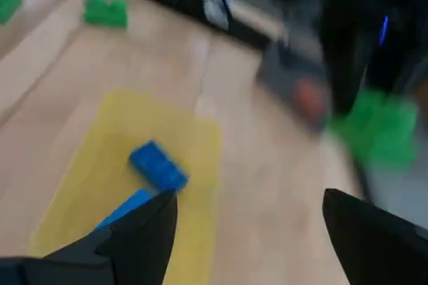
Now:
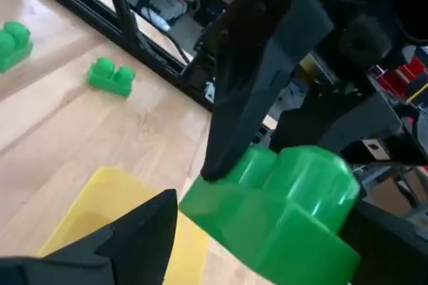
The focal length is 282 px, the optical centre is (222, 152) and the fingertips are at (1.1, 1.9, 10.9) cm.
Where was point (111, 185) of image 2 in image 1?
[128, 105]
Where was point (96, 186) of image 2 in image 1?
[113, 105]
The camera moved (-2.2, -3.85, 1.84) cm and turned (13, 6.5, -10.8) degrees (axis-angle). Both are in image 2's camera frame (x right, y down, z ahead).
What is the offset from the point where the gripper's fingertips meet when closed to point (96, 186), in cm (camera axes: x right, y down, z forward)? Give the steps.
In image 1: (113, 105)
Lens distortion: small
With the camera's turn undone = (113, 105) rotated by (-13, -6.5, 10.8) degrees = (82, 145)
Parallax in y = 145 − 186 = -41 px
Pixels from centre = 145 − 152 = -7 px
Depth = (focal length × move down − pixels from centre × move ahead) ÷ parallax = (282 × (-3.85) − (-7) × 1.84) ÷ (-41) = (-1085.7 − (-12.88)) ÷ (-41) = -1072.82 ÷ (-41) = 26.2 cm
Right of the camera = (x − centre x) × depth ÷ focal length = (96 − 222) × 26.2 ÷ 282 = -11.7 cm
Down from the camera = (y − centre y) × depth ÷ focal length = (186 − 152) × 26.2 ÷ 282 = 3.2 cm
Offset = (right, down, depth) − fingertips = (-11.7, 3.2, 26.2) − (1.1, 1.9, 10.9) = (-12.8, 1.3, 15.3) cm
Would the fingertips close on that exact spot? no
